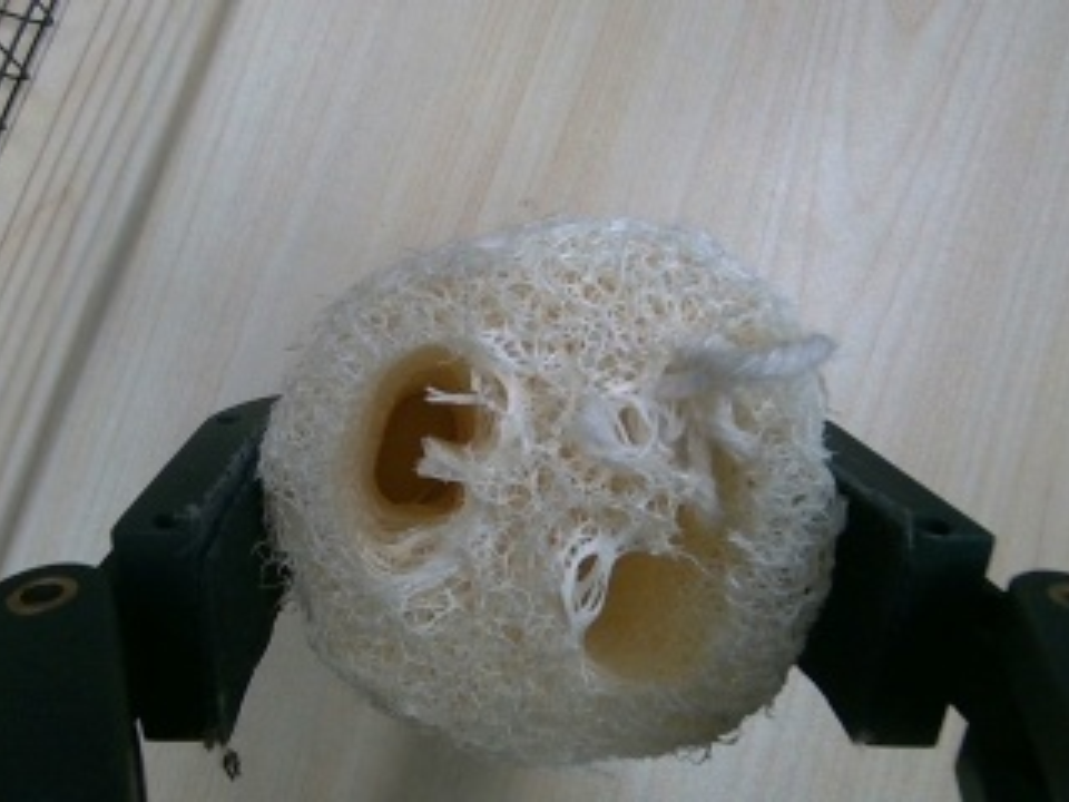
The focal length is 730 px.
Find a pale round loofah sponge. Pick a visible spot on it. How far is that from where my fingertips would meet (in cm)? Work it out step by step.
Where the fingertips would meet: pixel (509, 449), depth ≈ 11.4 cm
Pale round loofah sponge: pixel (552, 506), depth ≈ 7.1 cm
Ahead = object depth − fingertip depth = 7.1 − 11.4 = -4.3 cm
Right of the fingertips ≈ 0.1 cm
Down from the fingertips ≈ 0.3 cm
Straight-line distance = √(ahead² + right² + down²) = √((-4.3)² + 0.1² + 0.3²) = 4.3 cm
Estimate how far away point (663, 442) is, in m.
0.072
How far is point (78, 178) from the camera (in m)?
0.159
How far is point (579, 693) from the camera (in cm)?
7.3
